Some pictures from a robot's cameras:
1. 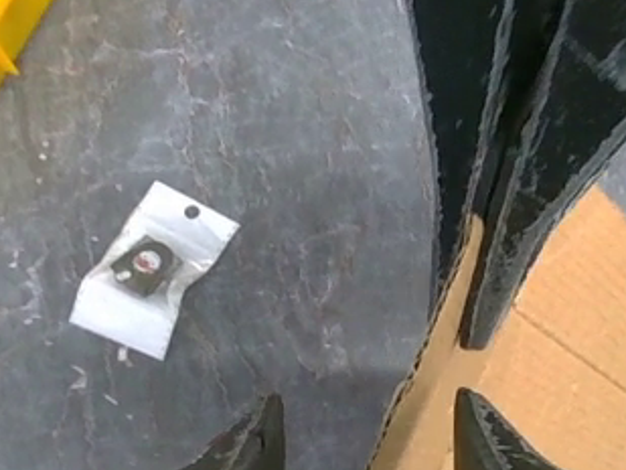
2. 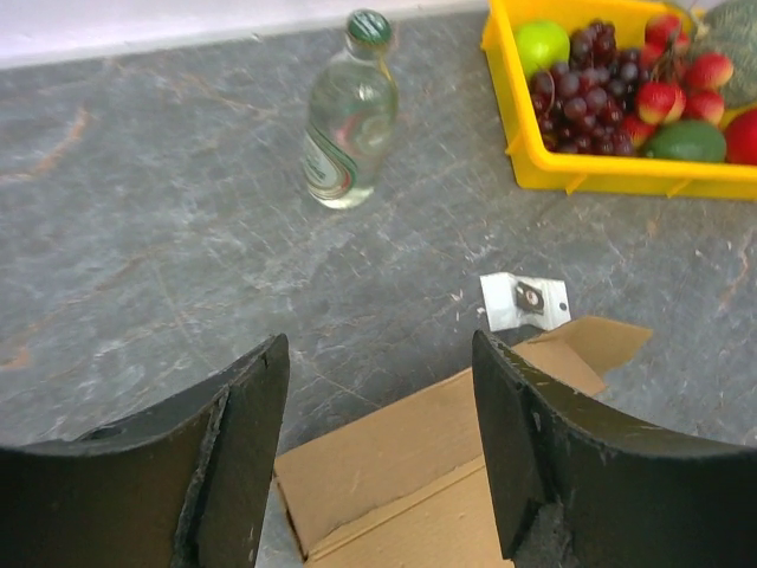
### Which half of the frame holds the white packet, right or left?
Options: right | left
right

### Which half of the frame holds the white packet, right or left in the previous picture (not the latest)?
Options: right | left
left

